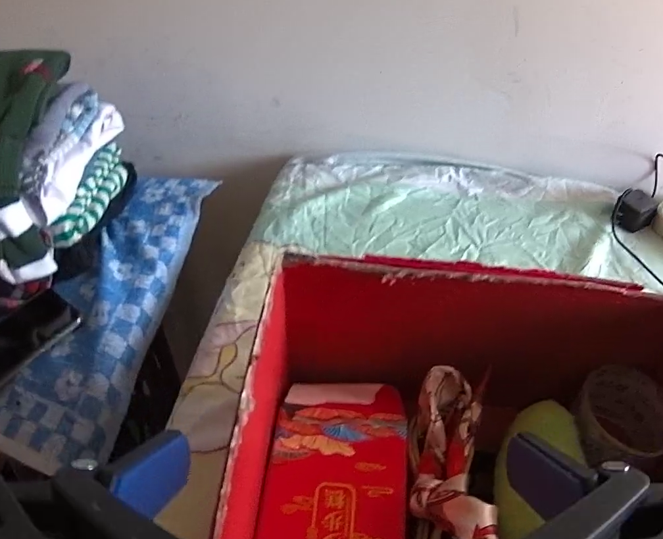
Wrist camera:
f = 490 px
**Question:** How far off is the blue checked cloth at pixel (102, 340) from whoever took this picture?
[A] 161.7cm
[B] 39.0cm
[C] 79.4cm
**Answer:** [B] 39.0cm

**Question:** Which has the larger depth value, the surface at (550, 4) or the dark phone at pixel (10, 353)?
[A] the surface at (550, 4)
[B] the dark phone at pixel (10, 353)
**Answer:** [A] the surface at (550, 4)

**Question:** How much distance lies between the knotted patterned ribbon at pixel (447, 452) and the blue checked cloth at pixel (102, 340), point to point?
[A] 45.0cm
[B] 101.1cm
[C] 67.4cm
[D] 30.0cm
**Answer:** [D] 30.0cm

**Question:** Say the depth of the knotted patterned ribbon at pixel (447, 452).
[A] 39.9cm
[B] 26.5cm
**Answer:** [B] 26.5cm

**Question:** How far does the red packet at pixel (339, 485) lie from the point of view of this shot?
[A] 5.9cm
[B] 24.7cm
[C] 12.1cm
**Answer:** [B] 24.7cm

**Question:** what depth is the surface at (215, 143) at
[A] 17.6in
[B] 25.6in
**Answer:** [B] 25.6in

